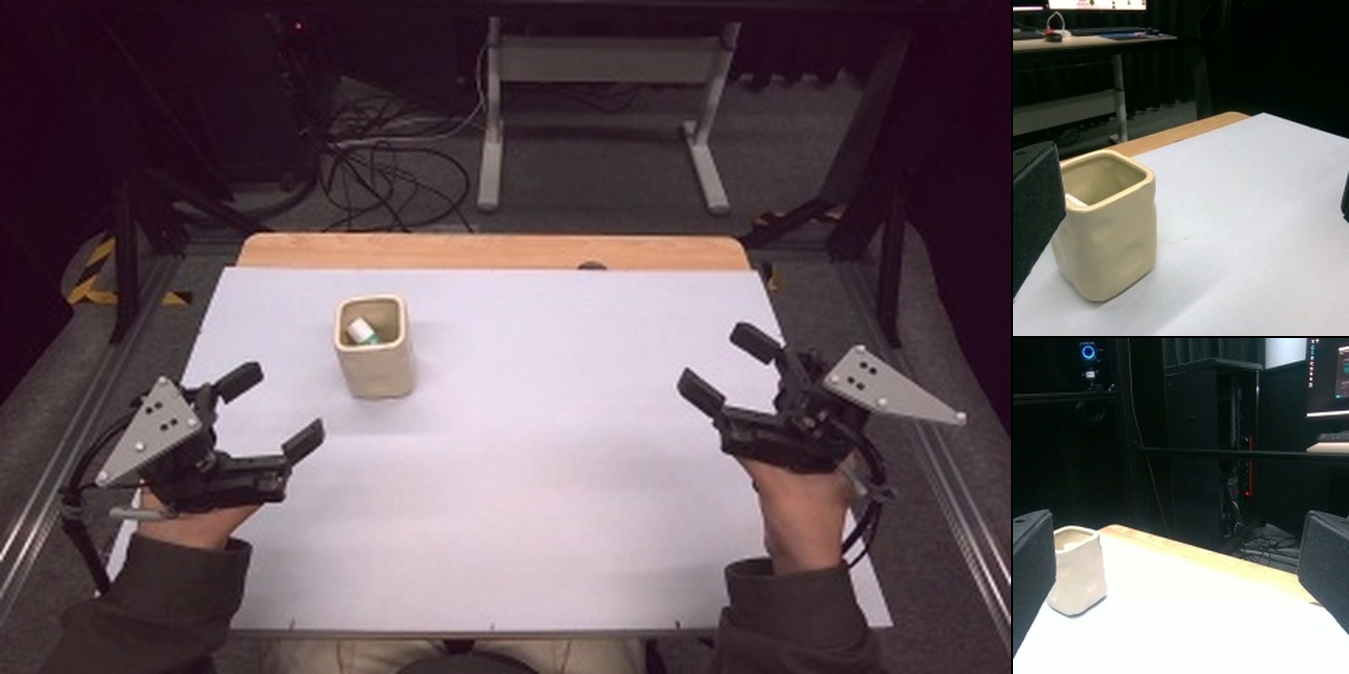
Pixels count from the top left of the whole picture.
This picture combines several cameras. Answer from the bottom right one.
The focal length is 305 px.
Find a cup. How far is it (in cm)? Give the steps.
Pixel: (1079, 571)
Edges: (1074, 615), (1084, 527)
Size in pixels = sqrt((1084 - 1074)^2 + (615 - 527)^2) = 89 px
Physical size: about 13.1 cm
Depth = focal length * physical size / size in pixels = 305 * 13.1 / 89 = 44.9 cm
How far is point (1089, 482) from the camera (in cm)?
160.3
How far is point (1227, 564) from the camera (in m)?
0.590
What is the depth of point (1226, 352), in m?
2.295
